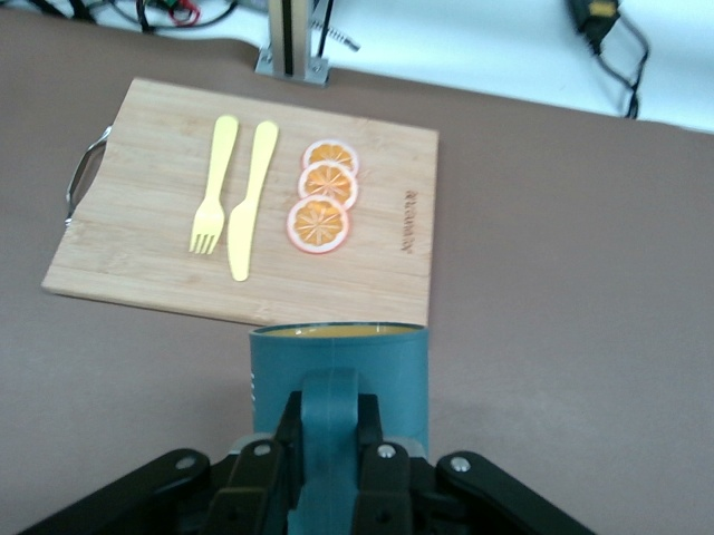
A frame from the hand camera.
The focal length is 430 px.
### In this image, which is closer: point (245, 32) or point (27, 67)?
point (27, 67)

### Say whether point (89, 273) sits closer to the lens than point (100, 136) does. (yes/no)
yes

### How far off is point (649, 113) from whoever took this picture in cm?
55.2

